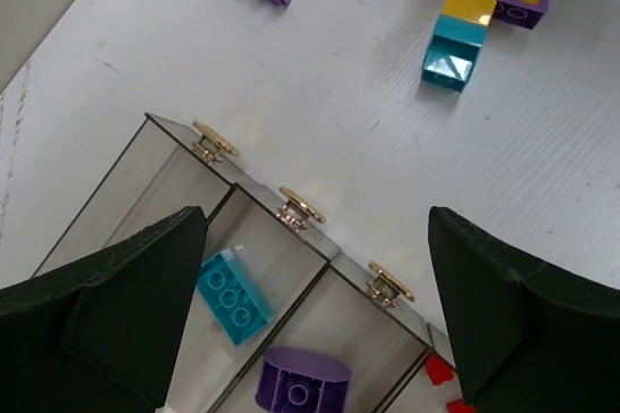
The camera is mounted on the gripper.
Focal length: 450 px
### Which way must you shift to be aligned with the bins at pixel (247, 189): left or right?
Left

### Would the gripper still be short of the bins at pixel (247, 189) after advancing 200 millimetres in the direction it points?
Nope

